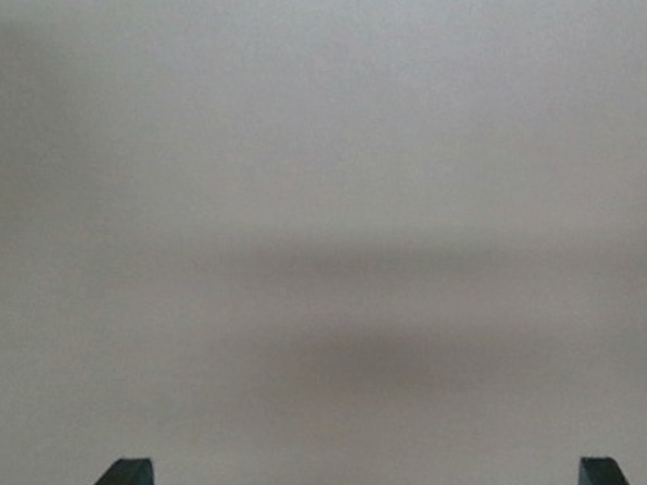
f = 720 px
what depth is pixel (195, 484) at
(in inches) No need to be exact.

25 inches.

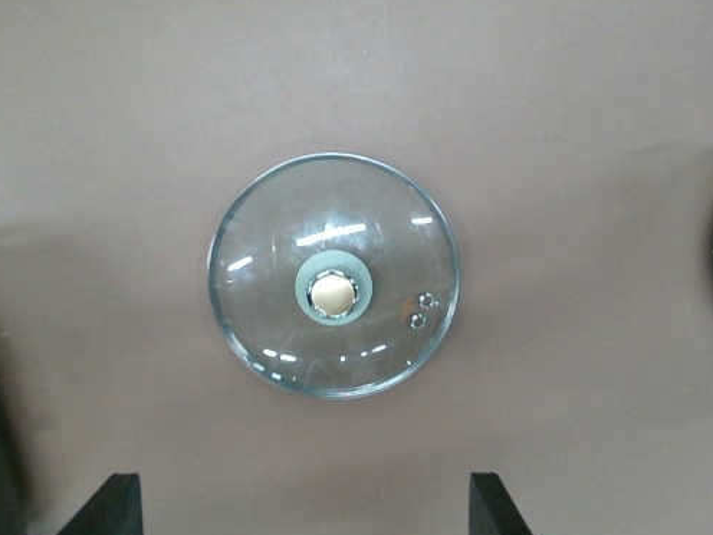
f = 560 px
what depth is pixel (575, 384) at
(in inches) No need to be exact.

22 inches.

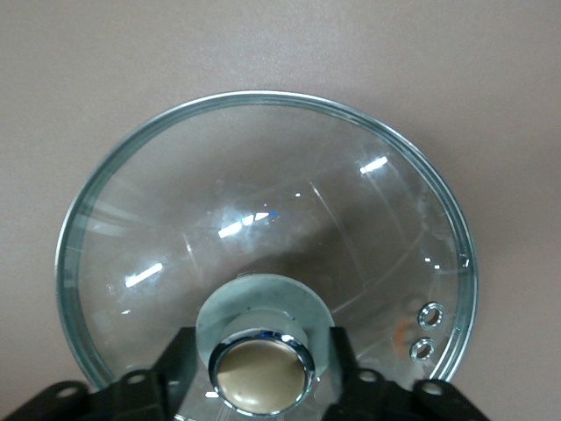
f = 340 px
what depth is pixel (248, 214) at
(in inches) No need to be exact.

7 inches.

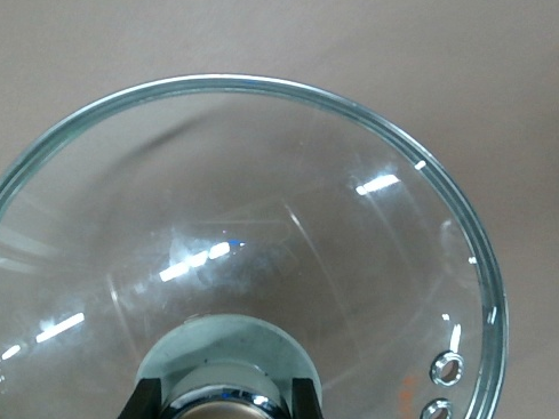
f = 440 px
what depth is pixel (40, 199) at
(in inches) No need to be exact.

9 inches.

